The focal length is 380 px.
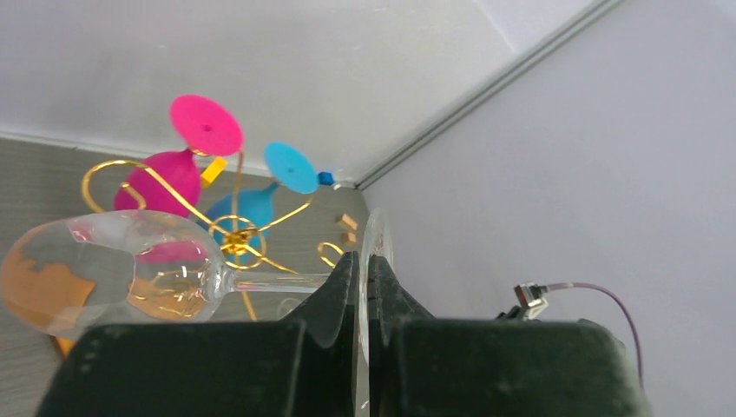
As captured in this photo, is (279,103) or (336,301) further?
(279,103)

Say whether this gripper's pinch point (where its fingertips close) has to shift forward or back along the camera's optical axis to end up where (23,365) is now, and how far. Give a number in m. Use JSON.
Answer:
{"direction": "forward", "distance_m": 0.291}

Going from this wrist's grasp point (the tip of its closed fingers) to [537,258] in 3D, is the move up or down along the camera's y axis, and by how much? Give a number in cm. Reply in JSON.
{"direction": "down", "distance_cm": 9.8}

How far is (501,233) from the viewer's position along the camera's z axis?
945mm

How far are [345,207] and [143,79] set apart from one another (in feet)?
2.03

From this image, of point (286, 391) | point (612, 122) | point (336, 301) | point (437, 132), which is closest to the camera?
point (286, 391)

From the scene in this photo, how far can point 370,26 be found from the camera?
2.141 feet

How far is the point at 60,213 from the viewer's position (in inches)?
21.53

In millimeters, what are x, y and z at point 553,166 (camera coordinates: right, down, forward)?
(436, -102, 879)

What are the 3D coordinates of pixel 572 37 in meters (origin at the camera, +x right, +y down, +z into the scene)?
(0.474, -0.399, 0.862)

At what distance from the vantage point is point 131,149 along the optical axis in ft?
2.25

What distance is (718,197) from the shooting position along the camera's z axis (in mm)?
702

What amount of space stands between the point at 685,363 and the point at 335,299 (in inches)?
36.55

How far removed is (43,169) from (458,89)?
0.85 metres

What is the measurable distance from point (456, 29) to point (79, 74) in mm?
643

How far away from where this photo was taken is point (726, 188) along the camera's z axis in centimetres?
69.5

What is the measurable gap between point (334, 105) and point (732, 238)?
0.81 metres

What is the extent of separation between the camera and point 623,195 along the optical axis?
792 mm

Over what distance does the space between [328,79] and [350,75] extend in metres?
0.05

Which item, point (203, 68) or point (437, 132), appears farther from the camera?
point (437, 132)

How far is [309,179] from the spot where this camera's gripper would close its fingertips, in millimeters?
313

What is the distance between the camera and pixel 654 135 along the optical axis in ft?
2.50

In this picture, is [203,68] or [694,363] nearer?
[203,68]

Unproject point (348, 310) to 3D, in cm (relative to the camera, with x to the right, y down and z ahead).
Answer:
(-0.4, 2.3, 8.5)

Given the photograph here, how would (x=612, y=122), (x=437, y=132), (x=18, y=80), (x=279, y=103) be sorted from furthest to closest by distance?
(x=437, y=132), (x=612, y=122), (x=279, y=103), (x=18, y=80)

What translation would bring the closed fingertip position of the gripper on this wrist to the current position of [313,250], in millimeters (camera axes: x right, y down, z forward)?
(-127, 80, 751)

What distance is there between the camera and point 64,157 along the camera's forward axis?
23.21 inches
